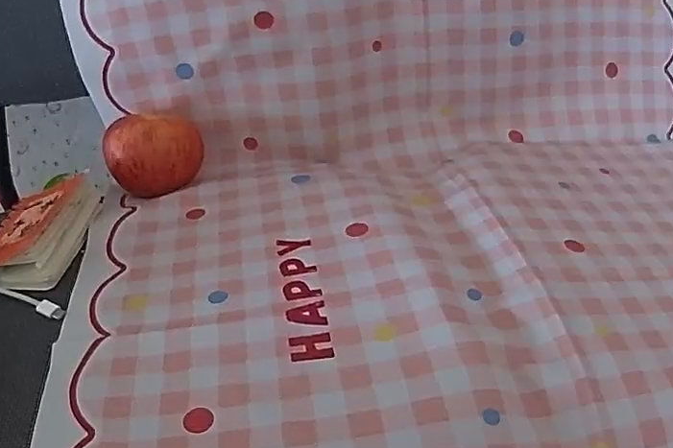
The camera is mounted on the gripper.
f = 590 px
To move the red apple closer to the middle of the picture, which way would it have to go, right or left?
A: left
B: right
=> B
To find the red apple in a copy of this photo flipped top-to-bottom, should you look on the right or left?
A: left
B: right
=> A
